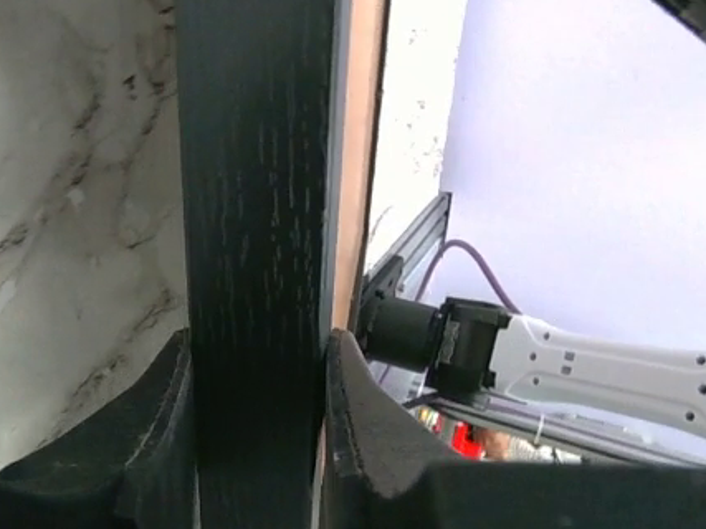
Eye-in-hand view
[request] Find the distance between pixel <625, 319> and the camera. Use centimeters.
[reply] 84.1cm
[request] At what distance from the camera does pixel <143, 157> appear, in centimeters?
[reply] 24.5cm
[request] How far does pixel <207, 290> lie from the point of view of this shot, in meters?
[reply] 0.119m
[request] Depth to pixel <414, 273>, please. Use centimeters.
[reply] 77.9cm
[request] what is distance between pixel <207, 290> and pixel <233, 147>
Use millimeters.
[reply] 28mm
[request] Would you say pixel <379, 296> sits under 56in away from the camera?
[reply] yes
